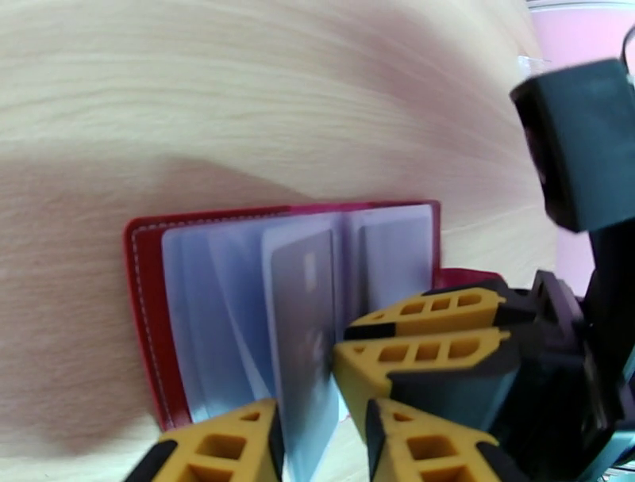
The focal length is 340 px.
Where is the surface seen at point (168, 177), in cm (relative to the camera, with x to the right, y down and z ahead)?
(-4.6, -2.1, 9.1)

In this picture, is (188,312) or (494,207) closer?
(188,312)

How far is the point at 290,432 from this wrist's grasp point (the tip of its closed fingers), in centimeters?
1.6

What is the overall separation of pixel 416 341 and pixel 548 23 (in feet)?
2.550

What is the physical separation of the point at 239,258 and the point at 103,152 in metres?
0.053

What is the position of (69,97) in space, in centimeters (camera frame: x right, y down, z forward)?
(-7.3, -4.3, 6.6)

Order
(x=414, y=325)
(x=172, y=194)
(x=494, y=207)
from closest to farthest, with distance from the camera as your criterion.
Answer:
(x=172, y=194)
(x=414, y=325)
(x=494, y=207)

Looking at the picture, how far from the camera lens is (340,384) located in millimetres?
117

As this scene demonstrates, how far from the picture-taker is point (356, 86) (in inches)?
5.37

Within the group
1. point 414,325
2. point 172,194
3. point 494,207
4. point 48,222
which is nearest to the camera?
point 48,222

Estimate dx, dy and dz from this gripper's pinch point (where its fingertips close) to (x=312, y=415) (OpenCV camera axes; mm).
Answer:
(-6, 10, 17)

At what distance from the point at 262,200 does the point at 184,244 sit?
0.034 meters

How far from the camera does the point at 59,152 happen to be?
0.220 ft

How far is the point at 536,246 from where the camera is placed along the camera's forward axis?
1.205 feet

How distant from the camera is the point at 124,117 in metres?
0.079

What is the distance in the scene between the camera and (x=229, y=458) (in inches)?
2.85

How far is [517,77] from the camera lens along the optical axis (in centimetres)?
30.3

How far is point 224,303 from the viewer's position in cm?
9.7

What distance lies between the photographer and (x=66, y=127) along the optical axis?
0.067 meters

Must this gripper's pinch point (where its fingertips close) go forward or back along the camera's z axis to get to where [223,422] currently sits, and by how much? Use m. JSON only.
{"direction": "back", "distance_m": 0.018}

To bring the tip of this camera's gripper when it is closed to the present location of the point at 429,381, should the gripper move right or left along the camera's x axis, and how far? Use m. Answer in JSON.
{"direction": "right", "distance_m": 0.027}

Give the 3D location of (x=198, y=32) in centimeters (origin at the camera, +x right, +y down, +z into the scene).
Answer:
(-4.2, -7.3, 8.8)

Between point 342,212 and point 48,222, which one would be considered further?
point 342,212

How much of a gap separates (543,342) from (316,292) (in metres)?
0.075

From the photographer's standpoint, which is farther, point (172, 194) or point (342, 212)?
point (342, 212)

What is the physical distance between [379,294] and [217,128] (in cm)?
9.7

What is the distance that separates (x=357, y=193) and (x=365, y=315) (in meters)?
0.053
